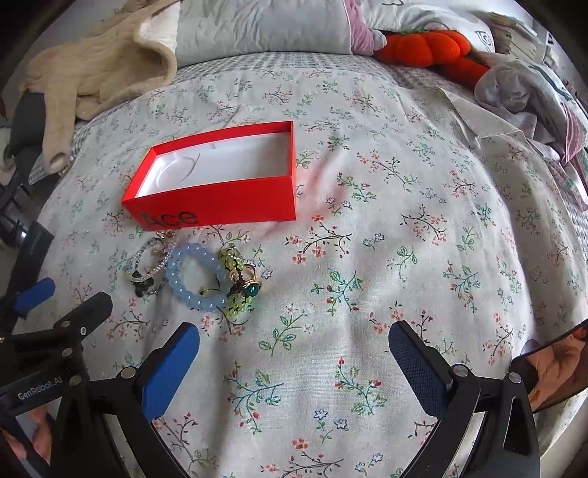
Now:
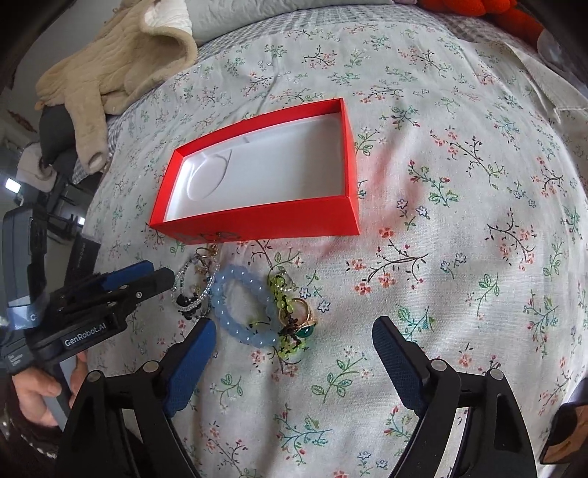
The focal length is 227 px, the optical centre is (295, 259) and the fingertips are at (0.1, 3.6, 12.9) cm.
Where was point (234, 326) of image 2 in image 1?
[186, 293]
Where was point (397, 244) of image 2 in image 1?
[326, 225]
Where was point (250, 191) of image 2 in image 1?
[213, 180]
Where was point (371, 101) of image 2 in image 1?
[313, 131]
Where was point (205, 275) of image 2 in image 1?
[160, 257]
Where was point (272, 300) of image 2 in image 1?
[223, 267]
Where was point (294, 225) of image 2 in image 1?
[245, 210]
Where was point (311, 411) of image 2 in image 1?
[261, 365]
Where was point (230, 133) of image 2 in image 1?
[201, 139]
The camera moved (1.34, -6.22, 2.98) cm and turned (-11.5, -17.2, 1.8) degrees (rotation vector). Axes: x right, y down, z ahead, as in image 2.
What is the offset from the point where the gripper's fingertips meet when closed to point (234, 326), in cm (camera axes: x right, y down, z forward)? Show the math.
In image 1: (186, 293)
Lens distortion: small
With the camera's turn undone = (186, 293) rotated by (11.5, 17.2, -1.8) degrees = (262, 248)
Disparity in y = 248 - 326 = -78 px
Pixels from centre = 248 - 259 = -11 px
Depth = (focal length × move down - pixels from centre × move ahead) / disparity = (227 × (-6.22) - (-11) × 2.98) / (-78) = (-1411.94 - (-32.78)) / (-78) = -1379.16 / (-78) = 17.7 cm
Right of the camera ≈ -5.0 cm
Down from the camera ≈ 5.5 cm
From the fingertips = (right, down, depth) - fingertips = (-5.0, 5.5, 17.7) - (0.1, 3.6, 12.9) = (-5.1, 1.9, 4.8) cm
Is that point where the fingertips would close? no
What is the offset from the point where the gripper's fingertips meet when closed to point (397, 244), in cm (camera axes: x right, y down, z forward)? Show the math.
In image 1: (326, 225)
Lens distortion: small
With the camera's turn undone = (326, 225) rotated by (11.5, 17.2, -1.8) degrees = (403, 168)
Disparity in y = 168 - 244 = -76 px
Pixels from centre = 168 - 259 = -91 px
Depth = (focal length × move down - pixels from centre × move ahead) / disparity = (227 × (-6.22) - (-91) × 2.98) / (-76) = (-1411.94 - (-271.18)) / (-76) = -1140.76 / (-76) = 15.0 cm
Right of the camera ≈ 7.3 cm
Down from the camera ≈ -1.1 cm
From the fingertips = (right, down, depth) - fingertips = (7.3, -1.1, 15.0) - (0.1, 3.6, 12.9) = (7.2, -4.7, 2.1) cm
Is that point where the fingertips would close? no
